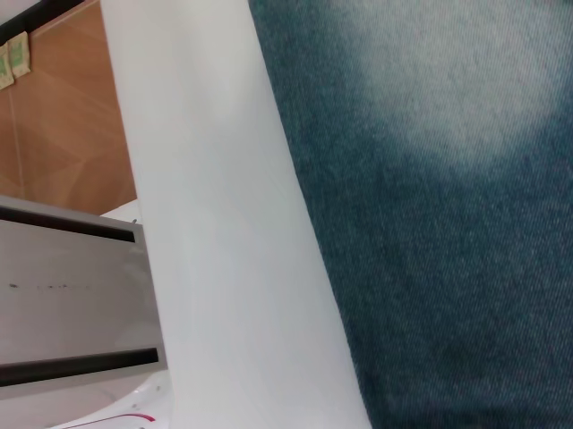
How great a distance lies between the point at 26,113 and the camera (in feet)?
4.50

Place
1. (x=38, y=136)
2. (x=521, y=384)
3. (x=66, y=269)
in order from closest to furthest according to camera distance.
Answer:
(x=521, y=384), (x=66, y=269), (x=38, y=136)

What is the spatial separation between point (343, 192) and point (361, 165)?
15 mm

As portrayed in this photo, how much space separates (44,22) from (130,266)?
100.6cm

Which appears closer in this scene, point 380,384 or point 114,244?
point 380,384

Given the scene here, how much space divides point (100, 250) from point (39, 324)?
139 millimetres

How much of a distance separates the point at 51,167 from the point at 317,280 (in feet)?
4.02

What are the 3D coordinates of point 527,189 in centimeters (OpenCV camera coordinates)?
(9.4, -1.1, 21.9)

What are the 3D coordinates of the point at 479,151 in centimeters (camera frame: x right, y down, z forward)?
(7.8, -2.7, 22.7)

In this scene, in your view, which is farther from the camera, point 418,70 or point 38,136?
point 38,136

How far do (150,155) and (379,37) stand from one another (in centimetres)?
13.2

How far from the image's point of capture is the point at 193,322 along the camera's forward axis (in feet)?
0.88

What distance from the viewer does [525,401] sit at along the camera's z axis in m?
0.21

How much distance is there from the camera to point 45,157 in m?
1.32

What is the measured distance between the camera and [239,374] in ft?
0.84

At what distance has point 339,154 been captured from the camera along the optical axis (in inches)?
9.83

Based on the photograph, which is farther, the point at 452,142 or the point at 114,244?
the point at 114,244

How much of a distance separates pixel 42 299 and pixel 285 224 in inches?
14.22

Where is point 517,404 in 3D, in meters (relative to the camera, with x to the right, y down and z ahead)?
(0.086, 0.072, 0.209)

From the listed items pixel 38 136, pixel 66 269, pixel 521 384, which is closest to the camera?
pixel 521 384

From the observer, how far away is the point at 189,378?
0.27 m

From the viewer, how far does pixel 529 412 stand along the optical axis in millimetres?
207

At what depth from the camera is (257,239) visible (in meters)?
0.26
